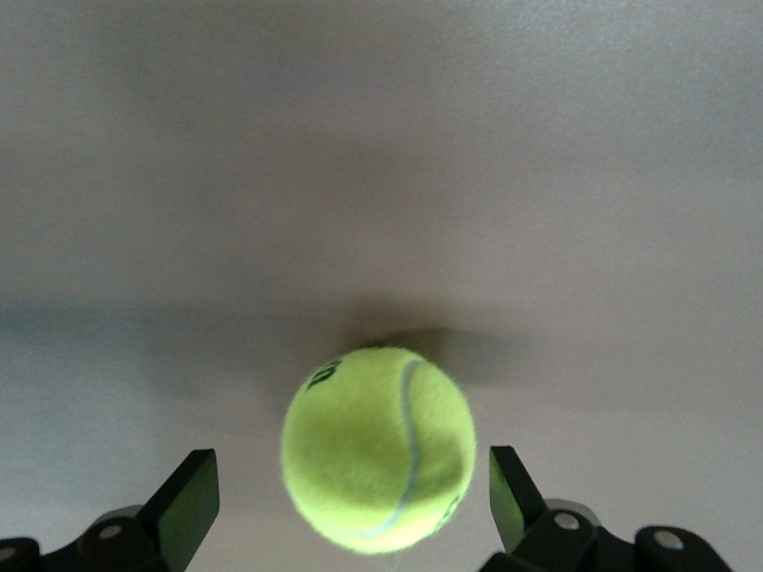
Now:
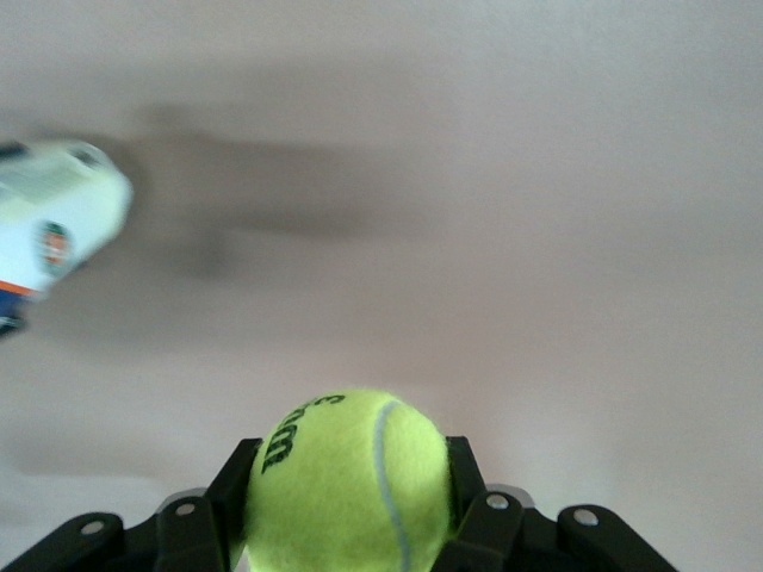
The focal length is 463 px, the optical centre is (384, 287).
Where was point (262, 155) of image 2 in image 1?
out of view
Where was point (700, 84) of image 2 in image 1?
[717, 39]
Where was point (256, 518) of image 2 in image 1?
on the gripper
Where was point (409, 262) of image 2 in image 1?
[67, 386]
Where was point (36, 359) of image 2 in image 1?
out of view
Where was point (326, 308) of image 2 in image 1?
out of view
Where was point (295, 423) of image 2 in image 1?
moved
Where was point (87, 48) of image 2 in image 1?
out of view
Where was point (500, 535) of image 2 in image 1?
on the gripper
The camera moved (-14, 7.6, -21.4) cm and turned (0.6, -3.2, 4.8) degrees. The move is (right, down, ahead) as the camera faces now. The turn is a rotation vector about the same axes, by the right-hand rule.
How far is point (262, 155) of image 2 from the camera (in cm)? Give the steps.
In image 1: out of view, so can't triangulate
Estimated depth ≈ 36.9 cm
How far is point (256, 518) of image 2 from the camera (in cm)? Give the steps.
In image 1: it moves with the camera, so can't triangulate
Estimated depth ≈ 11.6 cm
